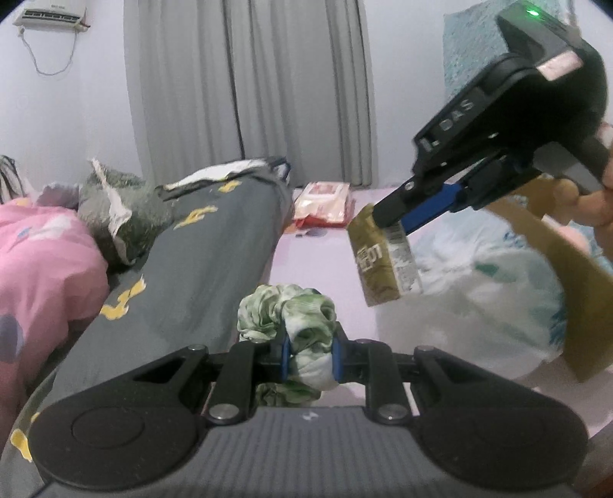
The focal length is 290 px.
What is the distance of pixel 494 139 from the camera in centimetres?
11.0

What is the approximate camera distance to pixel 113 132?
2.046 metres

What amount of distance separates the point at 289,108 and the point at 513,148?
2.361m

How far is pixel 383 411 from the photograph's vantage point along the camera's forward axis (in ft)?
0.199

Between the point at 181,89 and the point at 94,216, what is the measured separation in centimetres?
230.6

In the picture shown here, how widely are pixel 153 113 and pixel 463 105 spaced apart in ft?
9.171

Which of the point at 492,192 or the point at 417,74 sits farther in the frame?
the point at 417,74

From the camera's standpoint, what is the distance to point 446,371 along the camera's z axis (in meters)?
0.080

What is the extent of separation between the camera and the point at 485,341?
0.211 m

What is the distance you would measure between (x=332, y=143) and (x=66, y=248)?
222.9 centimetres

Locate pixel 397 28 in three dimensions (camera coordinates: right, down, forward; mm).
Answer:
(661, -1750, 1519)

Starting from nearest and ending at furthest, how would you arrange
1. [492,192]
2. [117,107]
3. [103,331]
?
[492,192], [103,331], [117,107]

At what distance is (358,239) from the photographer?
0.606 ft

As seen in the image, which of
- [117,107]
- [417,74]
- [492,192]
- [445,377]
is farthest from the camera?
[117,107]

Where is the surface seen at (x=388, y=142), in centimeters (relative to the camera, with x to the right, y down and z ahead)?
(61.2, -92.9, 200.8)

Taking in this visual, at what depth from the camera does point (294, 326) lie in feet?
0.398

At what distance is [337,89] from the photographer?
6.595ft

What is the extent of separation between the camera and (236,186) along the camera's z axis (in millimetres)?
601

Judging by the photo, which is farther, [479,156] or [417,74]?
[417,74]

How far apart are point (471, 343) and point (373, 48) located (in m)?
2.238

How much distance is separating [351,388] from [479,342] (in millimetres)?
123

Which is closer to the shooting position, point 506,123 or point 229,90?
point 506,123

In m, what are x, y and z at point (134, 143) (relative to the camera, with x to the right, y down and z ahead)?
(-1.577, -1.089, 2.094)
